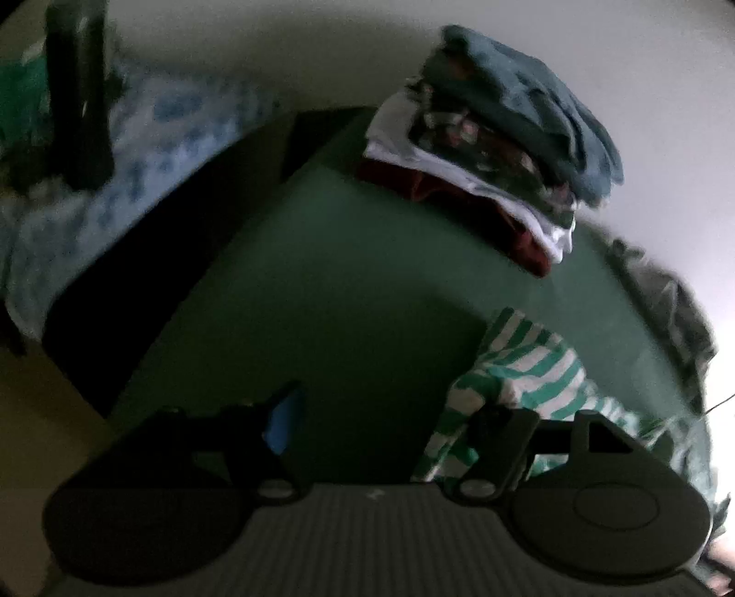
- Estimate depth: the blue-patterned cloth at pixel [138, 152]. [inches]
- ~11.4 inches
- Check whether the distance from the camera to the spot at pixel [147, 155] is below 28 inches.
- yes
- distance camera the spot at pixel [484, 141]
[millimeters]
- ~278 millimeters
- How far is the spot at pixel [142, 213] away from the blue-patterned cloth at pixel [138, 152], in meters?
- ~0.095 meters
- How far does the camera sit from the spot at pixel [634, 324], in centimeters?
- ~43.0 centimeters
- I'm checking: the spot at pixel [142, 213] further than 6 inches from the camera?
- yes
